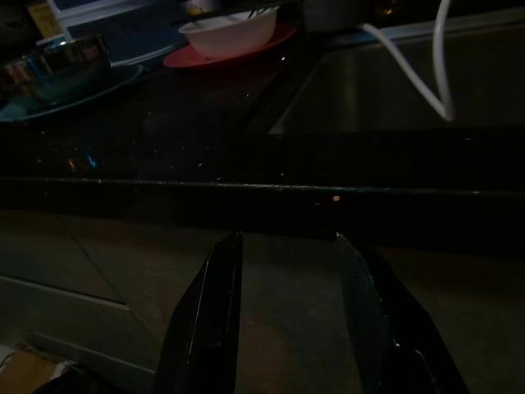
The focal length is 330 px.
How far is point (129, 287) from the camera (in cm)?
43.8
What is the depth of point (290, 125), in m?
0.393
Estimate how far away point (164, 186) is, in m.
0.243
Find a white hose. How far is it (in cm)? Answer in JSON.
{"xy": [444, 107], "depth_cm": 44.1}
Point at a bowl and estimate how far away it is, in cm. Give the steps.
Location: (230, 36)
Endpoints: (190, 43), (274, 27)
Size in pixels = sqrt((274 - 190)^2 + (43 - 27)^2) = 86 px
Physical size: about 12.9 cm
Distance = focal length * physical size / size in pixels = 330 * 12.9 / 86 = 49.5 cm
